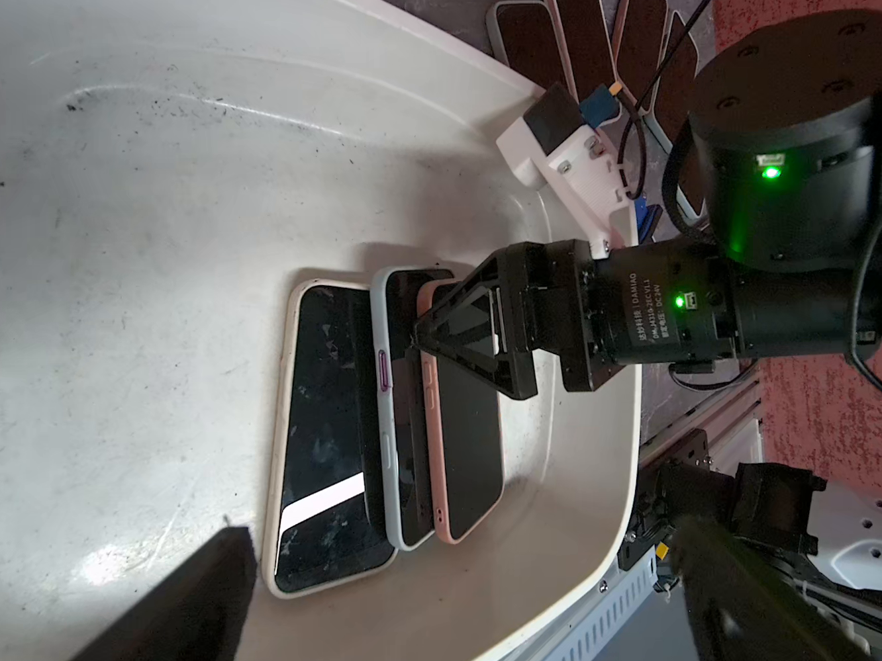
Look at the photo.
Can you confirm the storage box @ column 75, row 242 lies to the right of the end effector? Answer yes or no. no
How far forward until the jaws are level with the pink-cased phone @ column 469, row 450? 5.8 inches
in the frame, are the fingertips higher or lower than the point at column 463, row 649 higher
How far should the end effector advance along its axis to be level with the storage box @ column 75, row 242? 4.3 inches
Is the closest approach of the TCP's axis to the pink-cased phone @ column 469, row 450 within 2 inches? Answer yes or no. no
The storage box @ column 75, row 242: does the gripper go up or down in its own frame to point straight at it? up
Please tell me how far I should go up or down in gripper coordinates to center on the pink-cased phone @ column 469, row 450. 4.8 inches down
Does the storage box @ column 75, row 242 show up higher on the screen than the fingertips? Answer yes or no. yes
